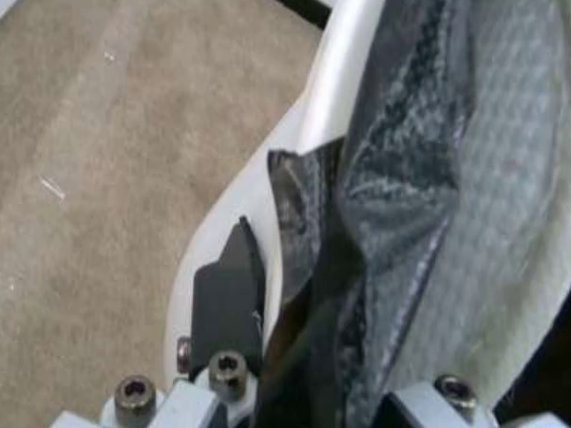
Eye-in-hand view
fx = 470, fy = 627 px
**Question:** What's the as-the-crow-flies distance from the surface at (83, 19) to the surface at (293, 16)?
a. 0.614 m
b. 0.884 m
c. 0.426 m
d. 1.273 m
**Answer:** a

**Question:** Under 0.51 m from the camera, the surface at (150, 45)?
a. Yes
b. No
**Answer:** b

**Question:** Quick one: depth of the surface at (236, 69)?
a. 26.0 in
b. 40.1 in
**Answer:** b

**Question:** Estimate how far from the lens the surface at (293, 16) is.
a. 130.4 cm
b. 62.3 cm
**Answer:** a

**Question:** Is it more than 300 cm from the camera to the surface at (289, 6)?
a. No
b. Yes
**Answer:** a

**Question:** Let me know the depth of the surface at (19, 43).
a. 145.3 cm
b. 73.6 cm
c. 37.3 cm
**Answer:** b

